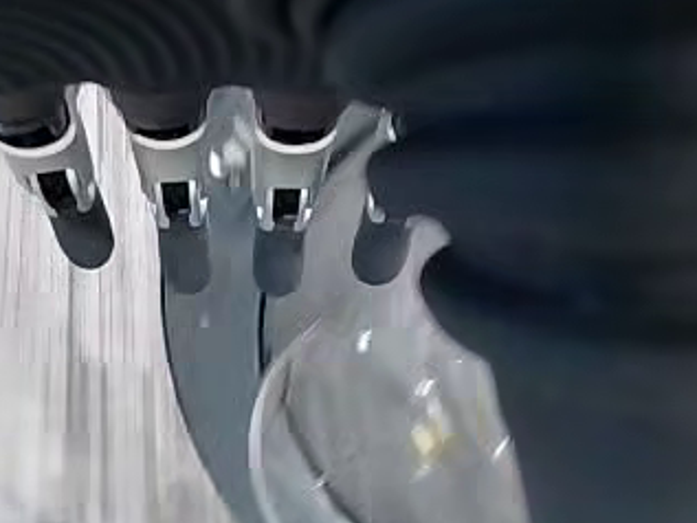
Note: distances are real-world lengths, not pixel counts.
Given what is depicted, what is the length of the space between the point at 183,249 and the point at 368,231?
5.4cm

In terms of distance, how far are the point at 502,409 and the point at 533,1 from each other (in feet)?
0.13

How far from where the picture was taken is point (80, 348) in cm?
62.3

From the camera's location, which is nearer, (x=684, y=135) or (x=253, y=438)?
(x=684, y=135)

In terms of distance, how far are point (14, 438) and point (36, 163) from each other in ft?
1.61

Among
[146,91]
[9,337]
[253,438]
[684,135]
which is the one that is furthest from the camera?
[9,337]

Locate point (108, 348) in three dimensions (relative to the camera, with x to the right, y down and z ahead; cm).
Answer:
(-23.2, 8.3, 64.2)

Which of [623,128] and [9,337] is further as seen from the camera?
[9,337]

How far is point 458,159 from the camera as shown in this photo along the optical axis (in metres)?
0.07

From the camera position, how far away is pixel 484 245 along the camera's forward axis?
0.217 feet

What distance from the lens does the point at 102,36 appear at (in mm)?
72

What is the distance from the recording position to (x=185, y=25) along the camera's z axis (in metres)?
0.07

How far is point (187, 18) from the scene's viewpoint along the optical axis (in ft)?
0.23

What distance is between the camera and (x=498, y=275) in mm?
66

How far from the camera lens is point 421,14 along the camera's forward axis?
5.9 cm

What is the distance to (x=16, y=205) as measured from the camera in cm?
67.0

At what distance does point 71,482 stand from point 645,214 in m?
0.58

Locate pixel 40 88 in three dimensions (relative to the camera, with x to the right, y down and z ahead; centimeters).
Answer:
(-3.9, -2.2, 8.8)

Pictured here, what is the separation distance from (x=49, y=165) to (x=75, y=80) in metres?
0.06

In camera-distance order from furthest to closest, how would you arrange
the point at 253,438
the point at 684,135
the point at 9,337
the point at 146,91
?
the point at 9,337
the point at 253,438
the point at 146,91
the point at 684,135

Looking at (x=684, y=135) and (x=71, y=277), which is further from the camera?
(x=71, y=277)

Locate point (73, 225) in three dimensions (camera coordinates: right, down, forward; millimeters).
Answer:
(-65, -9, 159)

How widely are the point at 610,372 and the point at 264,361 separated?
297 millimetres
